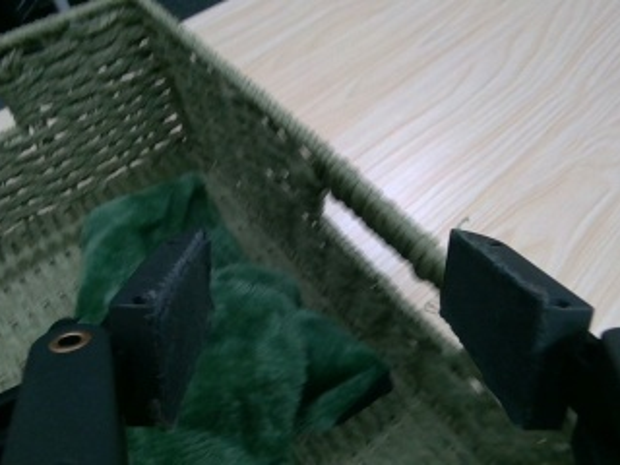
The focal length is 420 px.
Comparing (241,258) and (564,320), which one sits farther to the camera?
(241,258)

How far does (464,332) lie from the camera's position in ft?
0.310

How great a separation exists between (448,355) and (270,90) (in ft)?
0.852

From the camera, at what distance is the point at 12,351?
0.749 ft

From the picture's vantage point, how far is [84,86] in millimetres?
230

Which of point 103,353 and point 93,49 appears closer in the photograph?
point 103,353

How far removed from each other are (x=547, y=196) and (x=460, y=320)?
24.7cm

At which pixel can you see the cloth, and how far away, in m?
(258, 349), 0.168 m

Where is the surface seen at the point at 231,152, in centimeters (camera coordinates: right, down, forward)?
(-4.6, -4.7, 24.4)

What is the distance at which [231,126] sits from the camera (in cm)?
21.9

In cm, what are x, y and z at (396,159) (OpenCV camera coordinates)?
(6.3, -5.3, 31.3)

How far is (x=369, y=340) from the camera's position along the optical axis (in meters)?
0.233

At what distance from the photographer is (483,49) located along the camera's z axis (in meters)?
0.384

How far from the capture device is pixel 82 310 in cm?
20.9

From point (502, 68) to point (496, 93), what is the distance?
3.5cm

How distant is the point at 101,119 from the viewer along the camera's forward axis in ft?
0.823

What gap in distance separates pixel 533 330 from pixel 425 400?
0.551 feet

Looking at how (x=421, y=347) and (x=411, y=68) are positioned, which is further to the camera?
(x=411, y=68)
